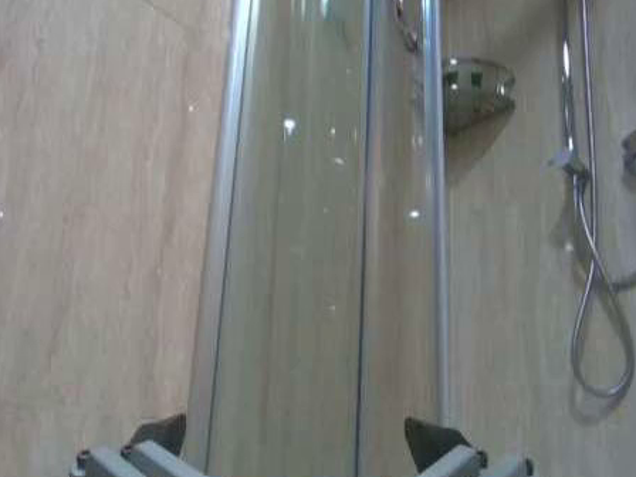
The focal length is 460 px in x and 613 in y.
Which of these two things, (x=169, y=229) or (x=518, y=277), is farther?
(x=518, y=277)

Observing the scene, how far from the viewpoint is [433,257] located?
0.560 m

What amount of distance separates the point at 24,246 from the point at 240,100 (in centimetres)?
45.0

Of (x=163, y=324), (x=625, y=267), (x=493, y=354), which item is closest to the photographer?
(x=163, y=324)

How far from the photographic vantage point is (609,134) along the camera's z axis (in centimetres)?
122.4

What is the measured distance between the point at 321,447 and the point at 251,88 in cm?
56.2

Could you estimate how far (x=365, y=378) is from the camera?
562 mm

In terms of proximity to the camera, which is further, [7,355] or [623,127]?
[623,127]

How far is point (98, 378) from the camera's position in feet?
2.238

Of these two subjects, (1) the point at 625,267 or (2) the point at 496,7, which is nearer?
(1) the point at 625,267

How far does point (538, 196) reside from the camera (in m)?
1.310

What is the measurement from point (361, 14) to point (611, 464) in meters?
0.889

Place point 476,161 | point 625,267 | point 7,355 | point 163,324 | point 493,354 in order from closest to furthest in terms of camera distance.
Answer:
point 7,355, point 163,324, point 625,267, point 493,354, point 476,161

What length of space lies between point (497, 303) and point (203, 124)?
34.57 inches

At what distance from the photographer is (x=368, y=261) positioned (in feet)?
1.980

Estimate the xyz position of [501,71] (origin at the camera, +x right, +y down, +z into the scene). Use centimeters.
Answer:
(55.3, -37.7, 148.7)

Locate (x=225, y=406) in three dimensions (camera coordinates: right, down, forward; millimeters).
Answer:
(-158, 214, 761)

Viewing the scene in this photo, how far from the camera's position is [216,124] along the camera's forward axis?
89.4 cm

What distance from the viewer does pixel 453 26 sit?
1660 mm

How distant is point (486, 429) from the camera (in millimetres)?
1229

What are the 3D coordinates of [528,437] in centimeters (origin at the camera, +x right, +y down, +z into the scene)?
(51.0, 36.6, 115.5)

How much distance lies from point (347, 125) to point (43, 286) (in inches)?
19.37

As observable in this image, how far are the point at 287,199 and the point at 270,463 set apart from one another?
1.056 ft
